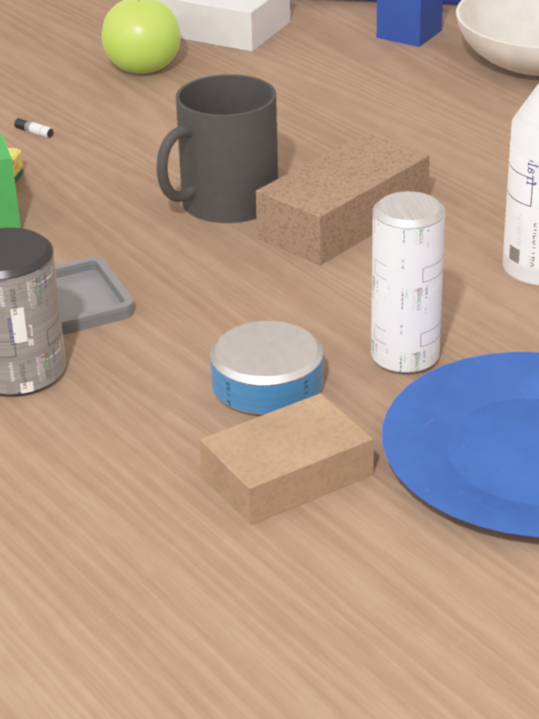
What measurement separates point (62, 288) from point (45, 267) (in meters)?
0.17

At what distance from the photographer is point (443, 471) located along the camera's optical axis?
1125 millimetres

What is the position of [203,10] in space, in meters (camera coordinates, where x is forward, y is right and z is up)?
(1.775, -0.073, 0.383)

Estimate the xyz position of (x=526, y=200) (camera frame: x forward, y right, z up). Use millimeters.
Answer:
(1311, 209, 129)

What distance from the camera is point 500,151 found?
61.26 inches

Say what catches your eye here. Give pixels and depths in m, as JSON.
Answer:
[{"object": "battery", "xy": [34, 128], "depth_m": 1.605}, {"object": "tray", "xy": [90, 295], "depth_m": 1.344}]

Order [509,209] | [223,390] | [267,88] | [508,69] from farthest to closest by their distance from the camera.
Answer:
1. [508,69]
2. [267,88]
3. [509,209]
4. [223,390]

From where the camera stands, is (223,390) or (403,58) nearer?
(223,390)

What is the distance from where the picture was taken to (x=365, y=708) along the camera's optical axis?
0.95 metres

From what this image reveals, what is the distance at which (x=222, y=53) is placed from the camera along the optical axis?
177.1cm

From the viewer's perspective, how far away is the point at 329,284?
1.36 meters

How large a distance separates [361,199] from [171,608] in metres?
0.49

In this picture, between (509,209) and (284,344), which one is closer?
(284,344)

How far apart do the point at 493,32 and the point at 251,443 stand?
812mm

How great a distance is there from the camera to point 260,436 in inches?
44.25

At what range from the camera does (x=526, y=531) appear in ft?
3.48

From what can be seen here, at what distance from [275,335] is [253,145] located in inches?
9.98

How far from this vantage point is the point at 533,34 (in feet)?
5.83
